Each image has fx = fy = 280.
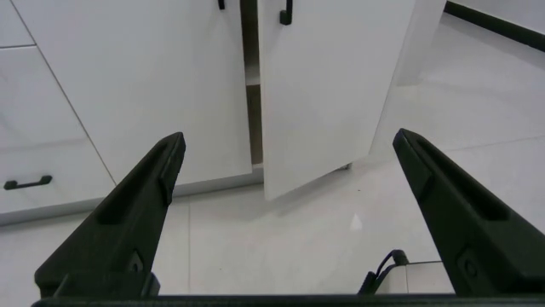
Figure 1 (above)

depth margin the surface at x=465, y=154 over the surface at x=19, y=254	0.289 m.
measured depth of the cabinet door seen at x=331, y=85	0.668 m.
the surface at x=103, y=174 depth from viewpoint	0.721 m.
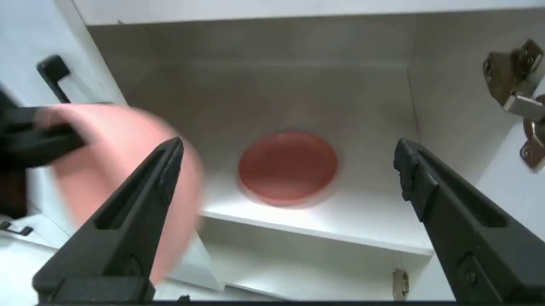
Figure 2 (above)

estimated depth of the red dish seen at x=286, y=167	0.446 m.
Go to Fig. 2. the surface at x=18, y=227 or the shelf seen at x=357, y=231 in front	The shelf seen at x=357, y=231.
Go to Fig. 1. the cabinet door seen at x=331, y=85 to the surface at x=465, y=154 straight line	0.723 m.
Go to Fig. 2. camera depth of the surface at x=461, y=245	0.079 m.
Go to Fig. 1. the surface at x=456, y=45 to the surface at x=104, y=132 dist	2.021 m.
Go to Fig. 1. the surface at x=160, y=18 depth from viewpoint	0.521 m.
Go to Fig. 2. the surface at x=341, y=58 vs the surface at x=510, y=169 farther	The surface at x=341, y=58.
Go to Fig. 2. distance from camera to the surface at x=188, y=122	0.581 m.
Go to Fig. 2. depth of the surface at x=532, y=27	0.198 m.
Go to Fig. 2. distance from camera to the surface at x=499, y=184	0.216 m.
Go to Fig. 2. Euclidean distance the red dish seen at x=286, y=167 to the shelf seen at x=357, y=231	0.146 m.
